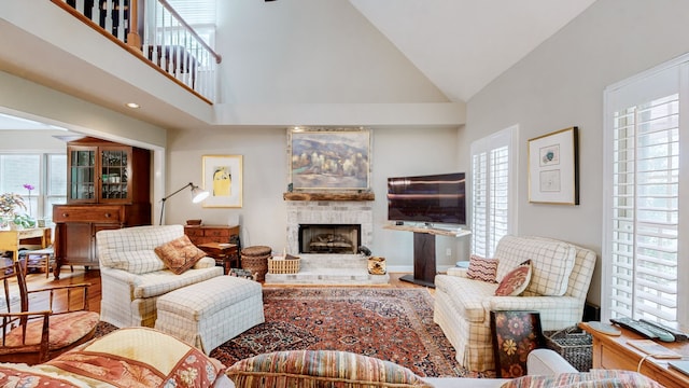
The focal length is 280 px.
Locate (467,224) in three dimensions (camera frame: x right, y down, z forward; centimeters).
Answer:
(184, 46, 421)

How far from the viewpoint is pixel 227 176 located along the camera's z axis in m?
4.82

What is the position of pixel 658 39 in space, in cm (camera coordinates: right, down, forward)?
(185, -91, 167)

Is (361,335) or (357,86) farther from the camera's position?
(357,86)

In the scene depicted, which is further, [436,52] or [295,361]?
[436,52]

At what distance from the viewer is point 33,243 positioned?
480cm

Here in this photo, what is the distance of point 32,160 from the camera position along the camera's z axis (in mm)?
5293

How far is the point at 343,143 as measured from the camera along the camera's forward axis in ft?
15.2

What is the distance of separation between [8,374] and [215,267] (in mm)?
2719

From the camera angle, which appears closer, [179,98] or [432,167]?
[179,98]

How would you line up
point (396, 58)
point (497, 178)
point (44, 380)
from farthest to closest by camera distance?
point (396, 58) → point (497, 178) → point (44, 380)

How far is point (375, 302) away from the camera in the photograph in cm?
338

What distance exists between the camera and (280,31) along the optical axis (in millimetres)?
4648

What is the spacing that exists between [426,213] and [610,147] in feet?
7.45

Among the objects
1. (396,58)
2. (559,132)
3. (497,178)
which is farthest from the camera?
(396,58)

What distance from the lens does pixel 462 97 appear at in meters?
4.25

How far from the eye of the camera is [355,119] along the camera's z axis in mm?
4395

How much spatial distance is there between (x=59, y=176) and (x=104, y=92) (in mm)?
3677

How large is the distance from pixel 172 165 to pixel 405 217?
13.2 ft

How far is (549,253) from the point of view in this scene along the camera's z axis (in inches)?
86.9

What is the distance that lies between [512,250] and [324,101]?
343 centimetres

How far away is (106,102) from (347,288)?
3840 millimetres

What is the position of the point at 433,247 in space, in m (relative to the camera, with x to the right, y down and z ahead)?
(1.26, 0.76, 4.02)
